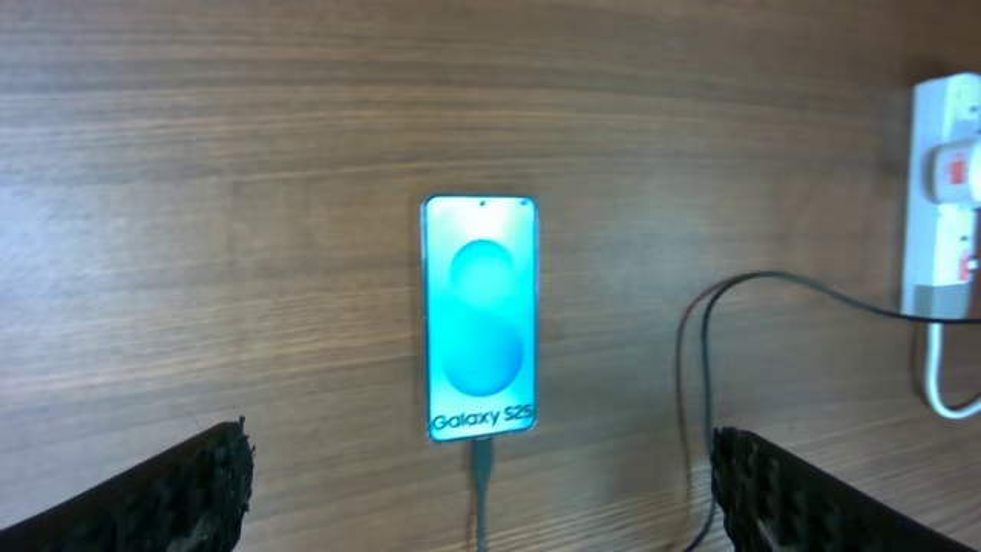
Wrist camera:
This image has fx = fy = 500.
Question: If the phone and the white adapter were swept leftward together in the camera's view, which of the white adapter or the phone would be at the back, liable to be bumped from behind?
Answer: The white adapter.

Question: Is it false that the white adapter sits right of the photo's centre?
Answer: No.

